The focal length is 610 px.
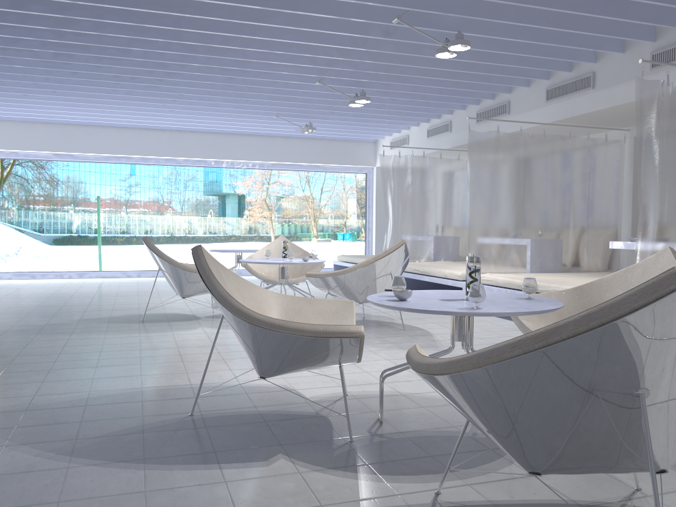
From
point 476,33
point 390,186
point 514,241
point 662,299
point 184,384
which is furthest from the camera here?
point 390,186

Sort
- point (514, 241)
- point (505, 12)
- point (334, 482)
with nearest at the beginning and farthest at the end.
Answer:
1. point (334, 482)
2. point (505, 12)
3. point (514, 241)

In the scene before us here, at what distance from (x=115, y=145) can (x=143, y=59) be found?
14.0ft

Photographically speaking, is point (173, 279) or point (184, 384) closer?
point (184, 384)

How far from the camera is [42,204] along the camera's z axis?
435 inches

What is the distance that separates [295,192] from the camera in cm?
1255

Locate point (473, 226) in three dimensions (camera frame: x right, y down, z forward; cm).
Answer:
(139, -28, 620)

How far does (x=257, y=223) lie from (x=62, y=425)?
988cm

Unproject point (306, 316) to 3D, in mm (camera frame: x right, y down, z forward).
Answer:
(-158, 313, 3015)

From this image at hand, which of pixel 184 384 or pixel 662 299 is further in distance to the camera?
pixel 184 384

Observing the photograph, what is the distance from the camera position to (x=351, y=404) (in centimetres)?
287

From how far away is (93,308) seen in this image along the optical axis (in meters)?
6.19

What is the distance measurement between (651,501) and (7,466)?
2124 mm

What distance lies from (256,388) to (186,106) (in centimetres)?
611

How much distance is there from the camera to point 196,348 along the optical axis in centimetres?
419

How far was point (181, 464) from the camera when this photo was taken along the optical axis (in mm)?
2124

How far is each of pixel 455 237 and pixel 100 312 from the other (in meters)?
4.88

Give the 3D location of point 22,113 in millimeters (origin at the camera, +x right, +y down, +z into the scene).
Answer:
(-4670, -2070, 8967)

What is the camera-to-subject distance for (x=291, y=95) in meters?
7.39

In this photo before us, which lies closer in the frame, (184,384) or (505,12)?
(184,384)

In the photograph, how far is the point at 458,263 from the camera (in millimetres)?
7906

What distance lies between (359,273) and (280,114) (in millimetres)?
4534

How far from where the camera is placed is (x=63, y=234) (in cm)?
1118
